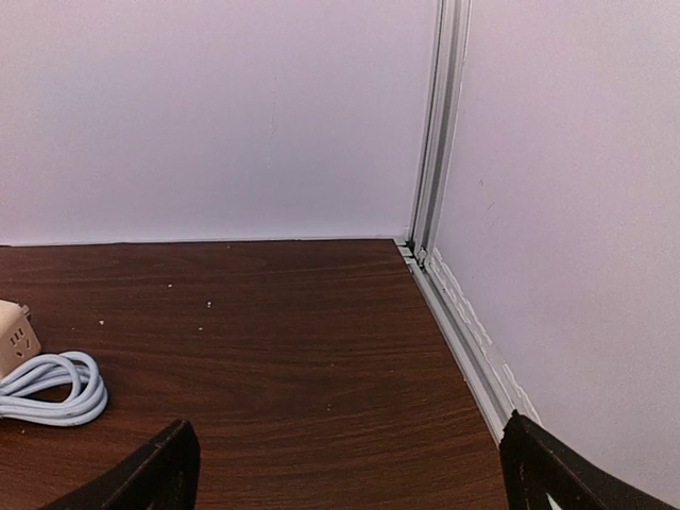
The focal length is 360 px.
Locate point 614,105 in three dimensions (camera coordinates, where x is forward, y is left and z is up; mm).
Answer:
(176, -177, 96)

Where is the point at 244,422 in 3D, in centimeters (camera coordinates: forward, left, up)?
(22.6, 7.0, -11.8)

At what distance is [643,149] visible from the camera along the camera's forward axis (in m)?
0.160

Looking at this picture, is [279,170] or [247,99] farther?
[279,170]

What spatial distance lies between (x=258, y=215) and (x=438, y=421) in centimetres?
33.4

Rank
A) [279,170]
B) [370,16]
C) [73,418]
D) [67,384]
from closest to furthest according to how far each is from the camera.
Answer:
[73,418] → [67,384] → [370,16] → [279,170]

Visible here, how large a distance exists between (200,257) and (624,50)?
45.2cm

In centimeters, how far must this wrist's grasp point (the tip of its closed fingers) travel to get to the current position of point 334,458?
14.0

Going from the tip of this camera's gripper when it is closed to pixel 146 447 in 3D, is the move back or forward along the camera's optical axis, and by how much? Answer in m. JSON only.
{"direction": "back", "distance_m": 0.021}

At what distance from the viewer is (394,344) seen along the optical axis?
306mm

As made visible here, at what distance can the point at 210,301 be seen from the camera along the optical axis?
33.8 cm

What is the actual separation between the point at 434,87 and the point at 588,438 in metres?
0.403

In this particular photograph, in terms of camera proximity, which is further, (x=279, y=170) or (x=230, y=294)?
(x=279, y=170)

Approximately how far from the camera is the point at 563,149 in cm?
23.4

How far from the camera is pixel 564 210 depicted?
0.786ft

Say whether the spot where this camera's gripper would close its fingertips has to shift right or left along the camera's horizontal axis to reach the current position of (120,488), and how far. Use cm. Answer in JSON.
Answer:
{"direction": "left", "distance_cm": 4.9}

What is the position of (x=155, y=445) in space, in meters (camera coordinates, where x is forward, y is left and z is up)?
(0.073, 0.048, -0.048)

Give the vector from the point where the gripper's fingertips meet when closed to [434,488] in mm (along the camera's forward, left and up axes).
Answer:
(97, -54, -94)

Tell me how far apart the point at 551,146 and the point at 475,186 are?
133mm

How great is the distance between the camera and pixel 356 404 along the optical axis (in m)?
0.249

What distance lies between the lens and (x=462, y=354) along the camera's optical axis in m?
0.306

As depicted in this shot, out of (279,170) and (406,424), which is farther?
(279,170)

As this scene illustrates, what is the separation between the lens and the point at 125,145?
15.17 inches

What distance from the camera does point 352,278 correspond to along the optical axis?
39.3cm

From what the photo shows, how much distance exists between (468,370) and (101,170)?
1.604 ft

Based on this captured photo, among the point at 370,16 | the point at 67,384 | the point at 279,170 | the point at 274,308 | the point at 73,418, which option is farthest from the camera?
the point at 279,170

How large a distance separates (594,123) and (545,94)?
6.3 cm
